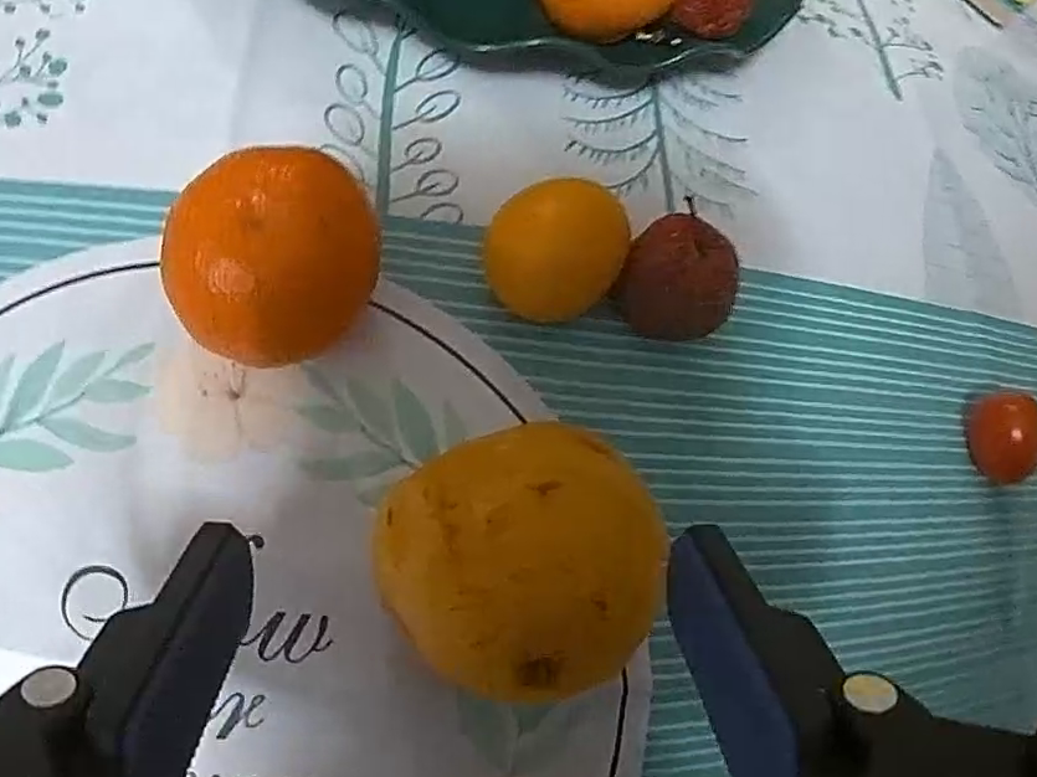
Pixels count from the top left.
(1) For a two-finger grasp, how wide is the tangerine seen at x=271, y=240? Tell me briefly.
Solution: That'd be about 44 millimeters.
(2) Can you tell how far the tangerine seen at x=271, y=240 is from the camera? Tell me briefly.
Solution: Depth: 139 millimeters.
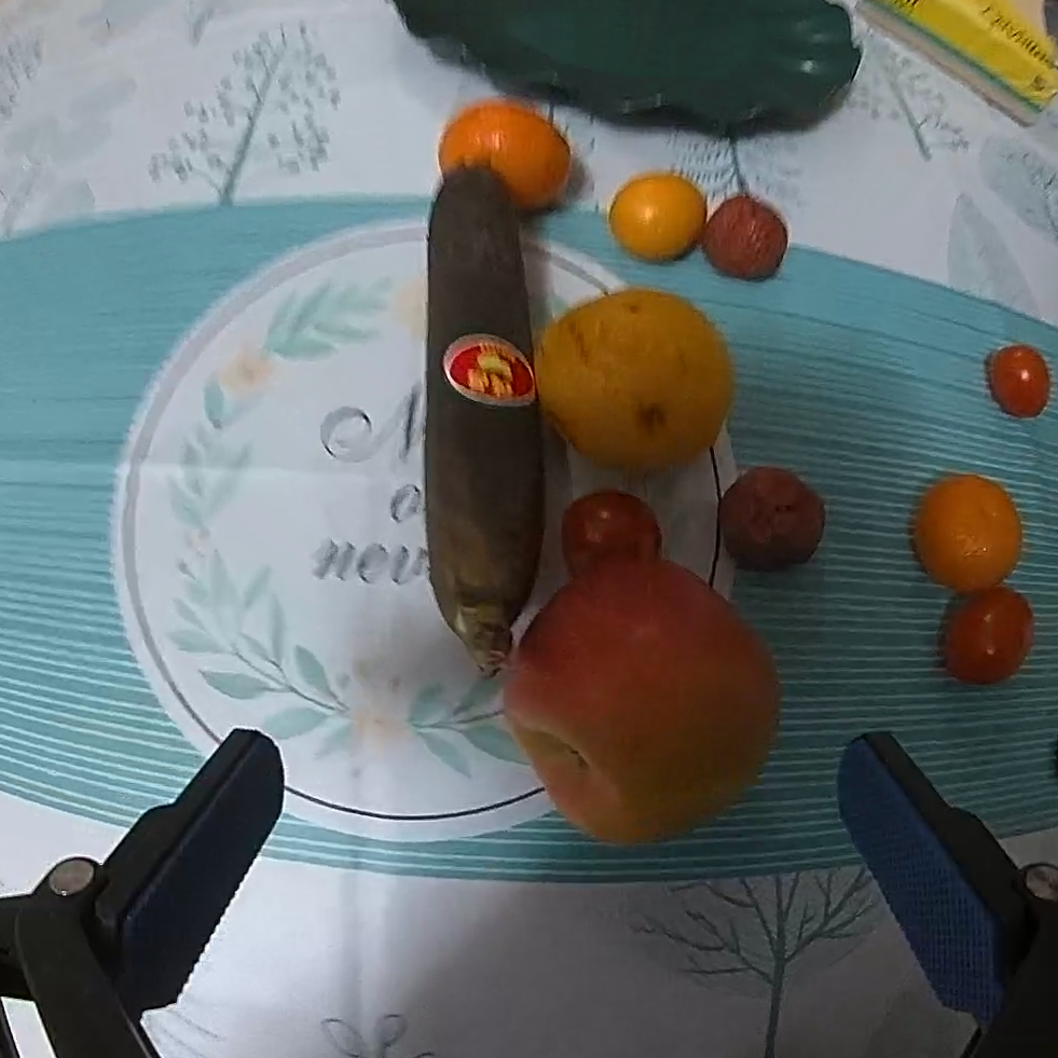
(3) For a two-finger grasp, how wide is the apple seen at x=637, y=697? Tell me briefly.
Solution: That'd be about 63 millimeters.
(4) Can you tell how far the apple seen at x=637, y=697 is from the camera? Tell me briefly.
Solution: Depth: 139 millimeters.
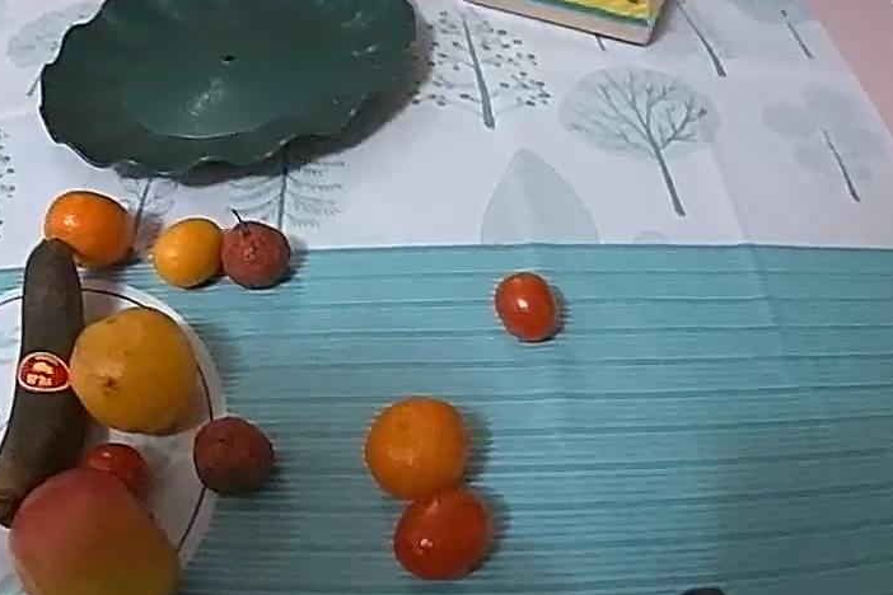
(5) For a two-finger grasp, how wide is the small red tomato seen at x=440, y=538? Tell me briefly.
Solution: That'd be about 34 millimeters.
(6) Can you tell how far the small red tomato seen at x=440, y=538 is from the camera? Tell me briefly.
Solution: Depth: 272 millimeters.
